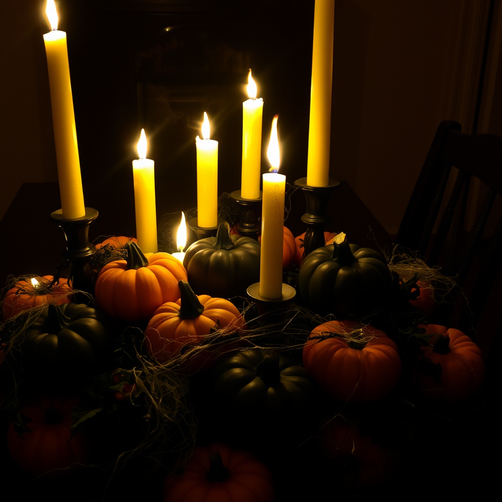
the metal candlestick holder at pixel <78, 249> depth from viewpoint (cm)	88
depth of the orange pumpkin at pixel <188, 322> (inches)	30
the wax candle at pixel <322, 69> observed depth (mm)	856
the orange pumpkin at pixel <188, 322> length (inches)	3
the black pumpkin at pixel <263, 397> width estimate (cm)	10
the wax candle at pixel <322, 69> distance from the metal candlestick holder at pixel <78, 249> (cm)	32
